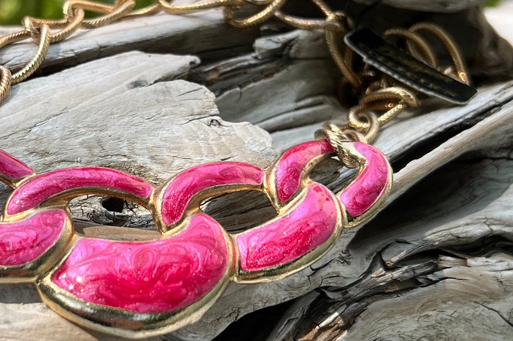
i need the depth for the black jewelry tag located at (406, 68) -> It's 18 in away.
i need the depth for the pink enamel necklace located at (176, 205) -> It's 16 in away.
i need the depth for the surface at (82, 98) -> It's 18 in away.
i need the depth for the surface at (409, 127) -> It's 18 in away.
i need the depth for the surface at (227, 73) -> It's 19 in away.
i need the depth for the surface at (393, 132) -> It's 18 in away.
